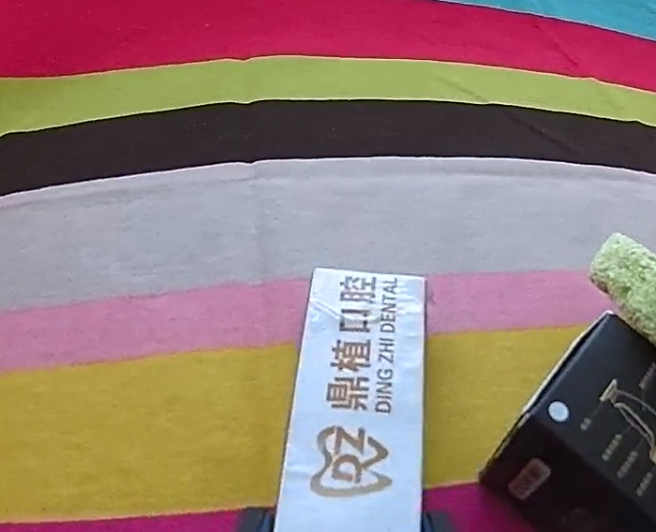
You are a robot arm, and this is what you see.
Operator: Seen from the camera, which is farther off, the striped cloth at pixel (247, 72) or the surface at (642, 303)?
Robot: striped cloth at pixel (247, 72)
Operator: For the log: distance between the striped cloth at pixel (247, 72) and the white dental box at pixel (352, 436)? [centimeters] Leave out the unit.
Robot: 19.1
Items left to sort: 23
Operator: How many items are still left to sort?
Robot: There are 23 items left to sort.
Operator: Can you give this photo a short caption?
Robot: Boxes on a striped cloth
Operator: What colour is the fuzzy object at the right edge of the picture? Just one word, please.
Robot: Green
Operator: The white dental box at pixel (352, 436) — depth? [centimeters] Leave out the unit.
Robot: 12.0
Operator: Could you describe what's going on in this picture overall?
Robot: A white box with gold-brown lettering sits at the bottom centre, between the dark tips of what looks like a gripper. Beneath it is a fabric with wide, colourful stripes. To the right are a dark box with printed drawings and a fuzzy object partly out of view.
